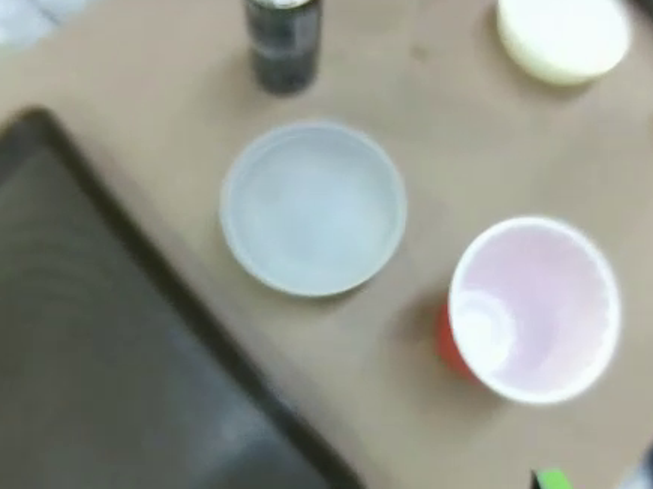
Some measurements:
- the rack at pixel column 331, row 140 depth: not visible
- can see the bowl: yes
